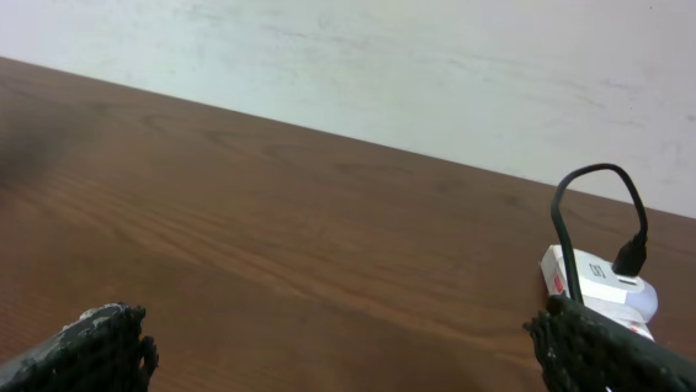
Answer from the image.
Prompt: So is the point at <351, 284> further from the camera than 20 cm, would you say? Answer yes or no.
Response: Yes.

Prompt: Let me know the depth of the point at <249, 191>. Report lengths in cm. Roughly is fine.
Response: 47 cm or so.

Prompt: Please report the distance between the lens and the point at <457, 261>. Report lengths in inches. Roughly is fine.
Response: That's 16 in.

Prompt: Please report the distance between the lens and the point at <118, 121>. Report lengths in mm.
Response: Looks like 584 mm.

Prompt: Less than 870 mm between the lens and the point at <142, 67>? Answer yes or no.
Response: Yes.

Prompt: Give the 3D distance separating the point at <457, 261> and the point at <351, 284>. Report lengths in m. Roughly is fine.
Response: Roughly 0.12 m.

